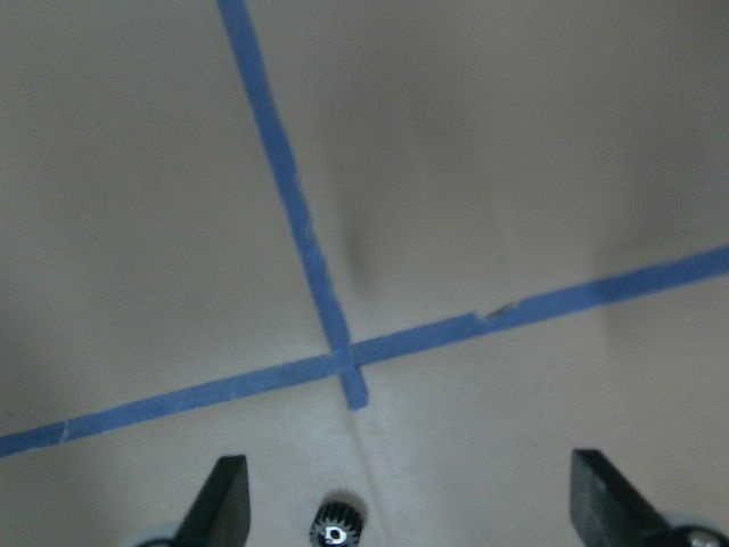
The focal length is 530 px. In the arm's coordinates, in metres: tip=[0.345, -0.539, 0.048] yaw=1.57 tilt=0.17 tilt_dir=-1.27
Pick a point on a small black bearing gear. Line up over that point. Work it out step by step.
Small black bearing gear: pixel (337, 524)
Going straight down, the gripper lands at: (418, 394)
Offset right in the image ≈ -0.034 m
Offset up in the image ≈ -0.058 m
Image right, in the arm's axes = (cos(yaw), sin(yaw)) = (cos(1.57), sin(1.57)) = (0.001, 1.000)
Image up, in the arm's axes = (-sin(yaw), cos(yaw)) = (-1.000, 0.001)
Move = offset right × image right + offset up × image up = -0.034 × (0.001, 1.000) + (-0.058) × (-1.000, 0.001) = (0.058, -0.034) m
New position = tip + move = (0.345, -0.539) + (0.058, -0.034) = (0.403, -0.573) m
Distance to move = √(0.058² + (-0.034)²) = 0.067 m
Lined up to begin with (within 0.02 m)? 0.067 ≥ 0.02, so no
